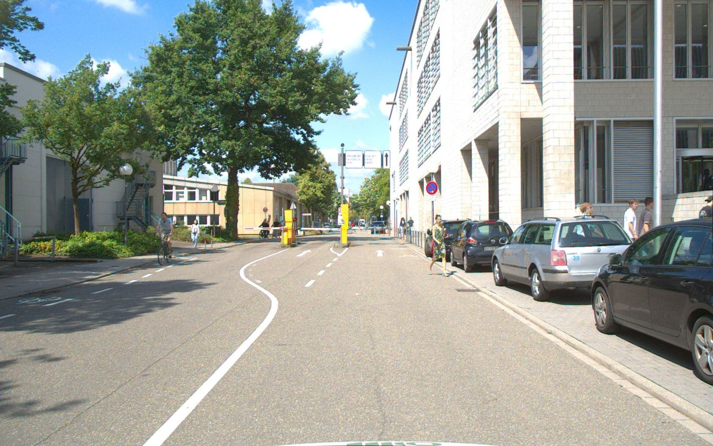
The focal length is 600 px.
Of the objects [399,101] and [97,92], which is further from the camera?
[399,101]

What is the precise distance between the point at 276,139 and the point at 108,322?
39.9 meters

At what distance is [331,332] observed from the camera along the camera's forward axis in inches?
324

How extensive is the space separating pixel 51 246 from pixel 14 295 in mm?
13041

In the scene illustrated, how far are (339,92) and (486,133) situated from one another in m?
21.1

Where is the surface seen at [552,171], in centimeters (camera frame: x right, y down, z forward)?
(504, -122, 1584)

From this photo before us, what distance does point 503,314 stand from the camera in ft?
32.8

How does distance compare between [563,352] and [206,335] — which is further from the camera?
[206,335]

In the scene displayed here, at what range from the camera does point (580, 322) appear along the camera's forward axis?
8.95 metres

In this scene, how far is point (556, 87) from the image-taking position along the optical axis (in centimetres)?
1586

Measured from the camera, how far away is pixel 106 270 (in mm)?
19596

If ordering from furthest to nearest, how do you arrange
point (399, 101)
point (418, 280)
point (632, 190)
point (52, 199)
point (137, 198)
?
point (399, 101)
point (137, 198)
point (52, 199)
point (632, 190)
point (418, 280)

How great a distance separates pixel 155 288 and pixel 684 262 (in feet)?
37.9

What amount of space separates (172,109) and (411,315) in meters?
35.5

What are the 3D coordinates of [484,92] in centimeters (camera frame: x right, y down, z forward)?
(545, -536, 2666)

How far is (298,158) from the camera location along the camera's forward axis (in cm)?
5093

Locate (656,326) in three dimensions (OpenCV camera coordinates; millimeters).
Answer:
(3247, 1129, 6616)

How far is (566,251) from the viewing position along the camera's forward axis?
10.5 metres

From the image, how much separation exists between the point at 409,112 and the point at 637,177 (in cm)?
4157

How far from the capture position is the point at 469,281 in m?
15.2

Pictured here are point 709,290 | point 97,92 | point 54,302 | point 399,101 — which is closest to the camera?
point 709,290

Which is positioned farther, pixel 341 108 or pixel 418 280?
pixel 341 108

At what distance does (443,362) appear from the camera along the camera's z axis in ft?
21.4
